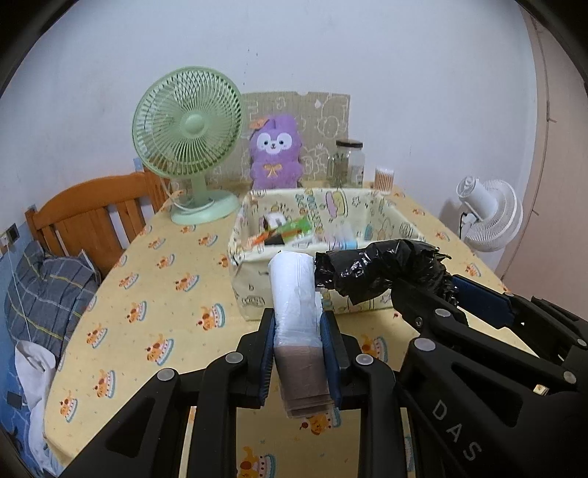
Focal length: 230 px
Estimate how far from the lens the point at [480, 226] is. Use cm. Somewhere near 60.2 cm.
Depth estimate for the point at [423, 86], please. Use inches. That's 19.6 in.
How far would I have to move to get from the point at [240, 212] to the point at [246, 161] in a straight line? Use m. It's about 0.441 m.
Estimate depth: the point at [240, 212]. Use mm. Roughly 255 mm from the viewpoint.
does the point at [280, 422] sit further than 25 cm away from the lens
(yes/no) no
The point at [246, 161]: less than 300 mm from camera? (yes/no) no
